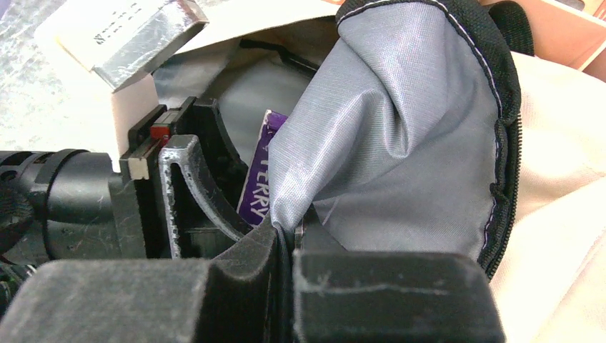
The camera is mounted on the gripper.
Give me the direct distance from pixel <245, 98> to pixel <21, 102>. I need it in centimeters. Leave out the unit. 35
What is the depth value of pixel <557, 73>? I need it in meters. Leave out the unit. 0.19
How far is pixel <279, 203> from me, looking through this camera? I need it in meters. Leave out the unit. 0.10
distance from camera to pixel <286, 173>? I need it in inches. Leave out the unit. 4
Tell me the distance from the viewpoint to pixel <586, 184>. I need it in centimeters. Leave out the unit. 18
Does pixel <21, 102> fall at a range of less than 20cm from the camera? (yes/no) No.
